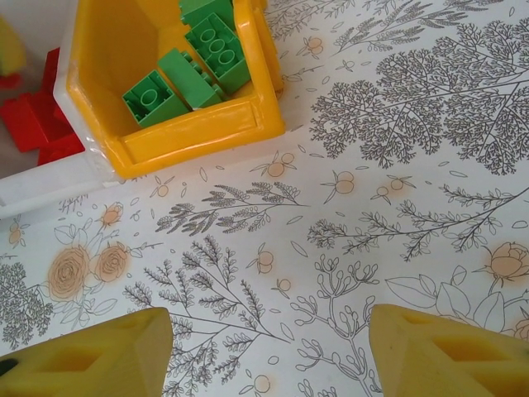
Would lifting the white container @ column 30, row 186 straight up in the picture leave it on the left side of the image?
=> Yes.
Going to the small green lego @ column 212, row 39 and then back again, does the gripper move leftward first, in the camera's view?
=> Yes.
